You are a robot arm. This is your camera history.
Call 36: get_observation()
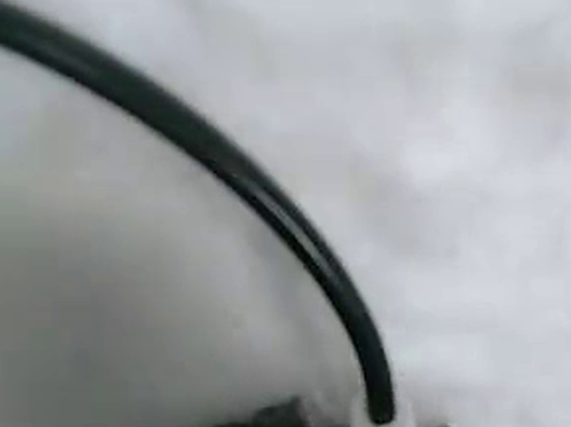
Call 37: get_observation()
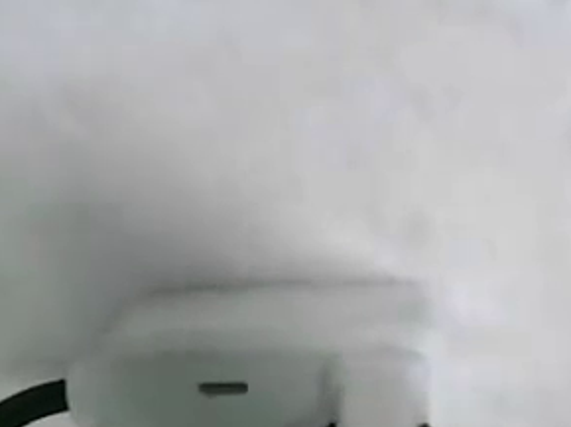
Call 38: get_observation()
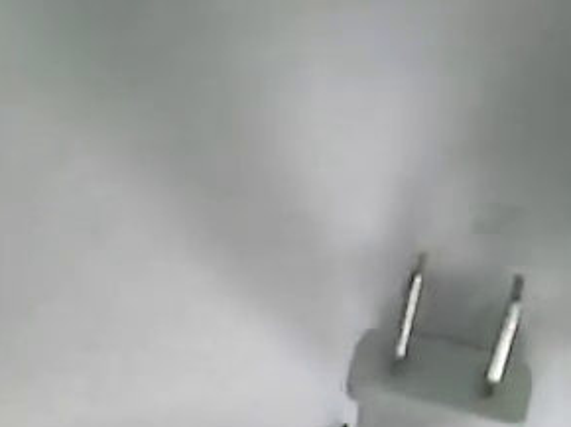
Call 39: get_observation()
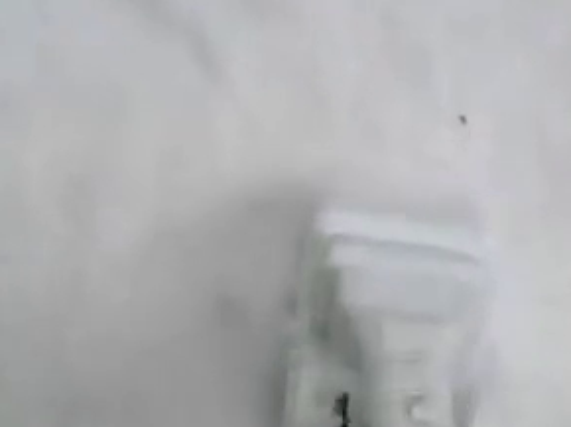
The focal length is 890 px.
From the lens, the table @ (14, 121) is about 15.9 centimetres away.
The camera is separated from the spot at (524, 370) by 15.1 centimetres.
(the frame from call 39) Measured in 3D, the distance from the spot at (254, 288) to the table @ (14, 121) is 4.8 centimetres.
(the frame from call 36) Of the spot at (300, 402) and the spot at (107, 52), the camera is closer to the spot at (107, 52).
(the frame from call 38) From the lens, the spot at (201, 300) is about 13.3 centimetres away.
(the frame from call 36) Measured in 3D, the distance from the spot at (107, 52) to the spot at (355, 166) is 2.8 centimetres.
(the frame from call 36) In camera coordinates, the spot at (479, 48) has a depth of 9.1 centimetres.
